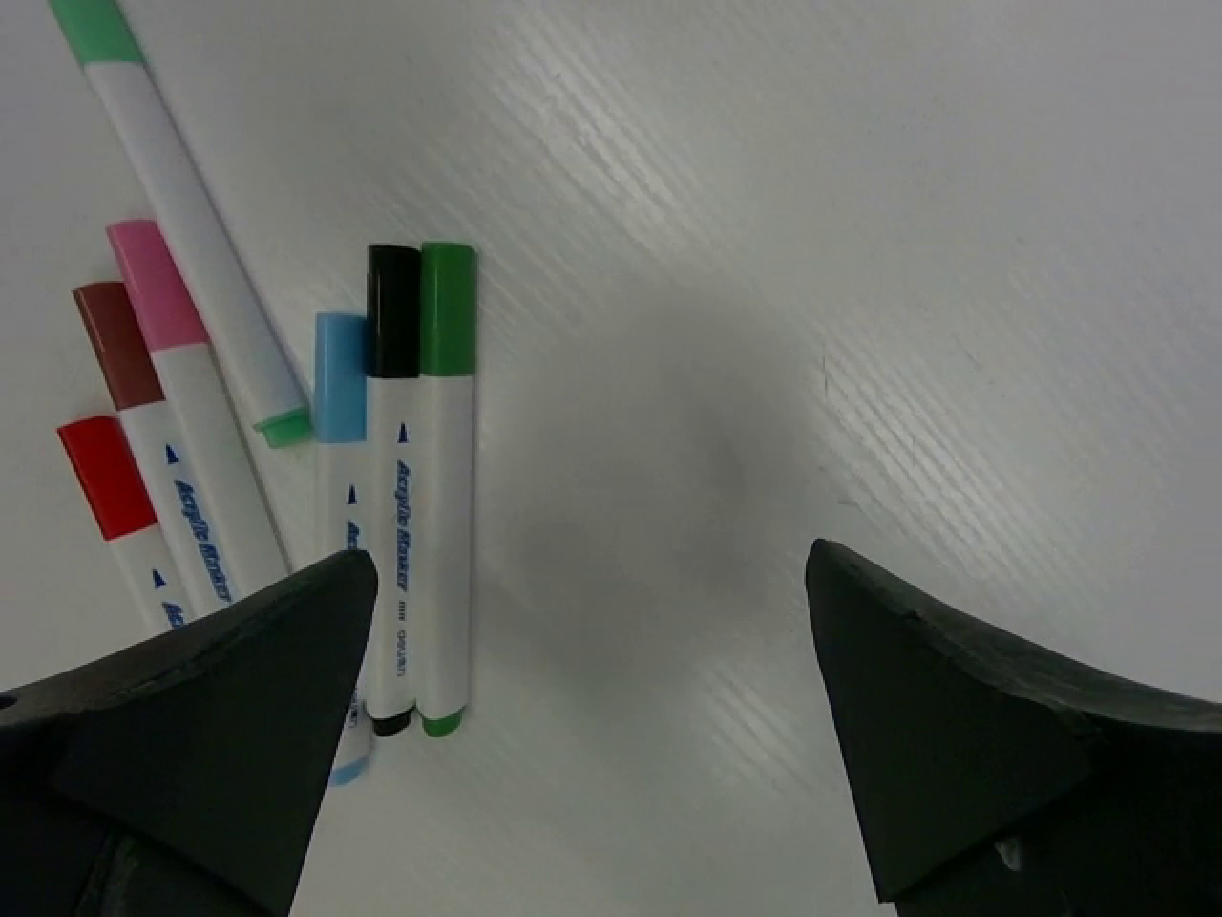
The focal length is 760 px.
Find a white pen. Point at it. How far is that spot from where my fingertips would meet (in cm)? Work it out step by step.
Where the fingertips would meet: at (588, 562), depth ≈ 14.9 cm
White pen: at (260, 377), depth ≈ 18.3 cm
Forward = object depth − fingertip depth = 18.3 − 14.9 = 3.4 cm
Right of the fingertips ≈ -8.1 cm
Down from the fingertips ≈ -4.0 cm
Distance = √(forward² + right² + down²) = √(3.4² + (-8.1)² + (-4.0)²) = 9.7 cm
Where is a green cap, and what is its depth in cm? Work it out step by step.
Pixel: (447, 268)
Edges: (448, 243), (448, 375)
Size in pixels = 375 − 243 = 132 px
Real size ≈ 3.0 cm
Depth = focal length × real size / size in pixels = 760 × 3.0 / 132 = 17.3 cm
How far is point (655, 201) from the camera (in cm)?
17.3
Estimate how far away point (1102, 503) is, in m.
0.180
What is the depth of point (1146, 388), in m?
0.175
